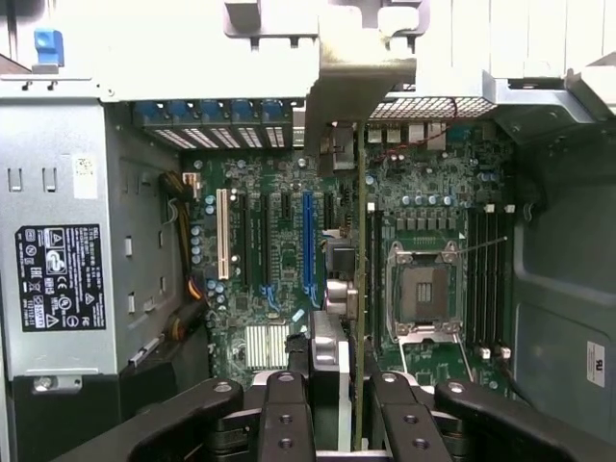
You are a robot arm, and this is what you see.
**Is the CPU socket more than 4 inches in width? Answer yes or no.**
No

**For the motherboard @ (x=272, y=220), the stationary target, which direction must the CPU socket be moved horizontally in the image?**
Left

